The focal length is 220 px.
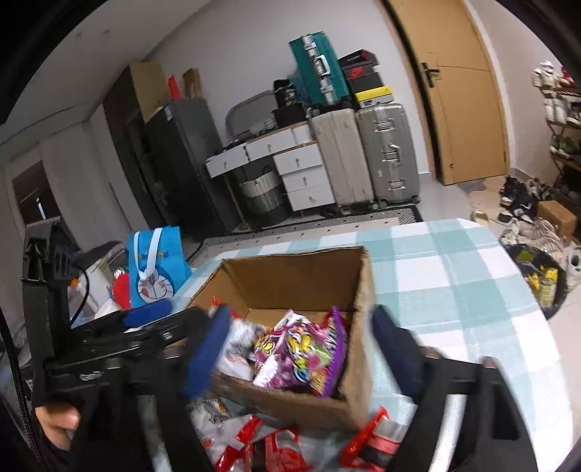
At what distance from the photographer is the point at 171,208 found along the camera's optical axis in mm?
2394

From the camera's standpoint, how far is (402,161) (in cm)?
146.9

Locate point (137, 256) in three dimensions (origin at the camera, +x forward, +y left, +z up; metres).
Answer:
(0.579, 0.527, -0.020)

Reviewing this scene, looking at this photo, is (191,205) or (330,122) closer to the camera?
(330,122)

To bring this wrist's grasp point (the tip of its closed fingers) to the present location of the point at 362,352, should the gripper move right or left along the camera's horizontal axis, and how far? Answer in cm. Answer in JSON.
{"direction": "right", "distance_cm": 4.9}

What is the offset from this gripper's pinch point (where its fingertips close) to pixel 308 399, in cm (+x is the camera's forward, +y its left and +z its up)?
(-1.0, -0.4, -5.9)

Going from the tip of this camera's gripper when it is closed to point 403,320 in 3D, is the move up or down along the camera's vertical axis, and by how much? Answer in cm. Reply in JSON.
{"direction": "down", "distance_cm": 5.9}

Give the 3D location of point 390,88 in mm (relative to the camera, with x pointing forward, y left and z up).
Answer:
(1532, -830, 1492)

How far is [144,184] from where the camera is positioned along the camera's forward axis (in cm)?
234.3

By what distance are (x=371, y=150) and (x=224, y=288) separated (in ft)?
5.170

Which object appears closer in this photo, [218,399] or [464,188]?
[218,399]

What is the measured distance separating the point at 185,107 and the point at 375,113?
1845 millimetres

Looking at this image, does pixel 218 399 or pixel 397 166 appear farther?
pixel 397 166

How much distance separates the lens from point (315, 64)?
1277 millimetres

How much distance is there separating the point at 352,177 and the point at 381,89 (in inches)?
30.85

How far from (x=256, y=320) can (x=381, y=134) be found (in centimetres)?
157.6

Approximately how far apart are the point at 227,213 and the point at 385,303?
226.8cm

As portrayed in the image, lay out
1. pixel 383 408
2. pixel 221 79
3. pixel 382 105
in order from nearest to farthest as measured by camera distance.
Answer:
pixel 383 408
pixel 382 105
pixel 221 79

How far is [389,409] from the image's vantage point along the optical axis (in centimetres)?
17.5

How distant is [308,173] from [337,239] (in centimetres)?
142.2

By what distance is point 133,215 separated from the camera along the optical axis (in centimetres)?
262.3

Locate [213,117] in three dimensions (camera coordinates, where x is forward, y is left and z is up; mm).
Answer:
(2084, 997, 1524)

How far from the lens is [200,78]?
71.09 inches

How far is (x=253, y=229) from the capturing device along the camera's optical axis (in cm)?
233.0

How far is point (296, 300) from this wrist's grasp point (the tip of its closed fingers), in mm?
185

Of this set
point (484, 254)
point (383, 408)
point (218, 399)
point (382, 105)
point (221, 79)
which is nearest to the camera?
point (383, 408)

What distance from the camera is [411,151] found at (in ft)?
4.620
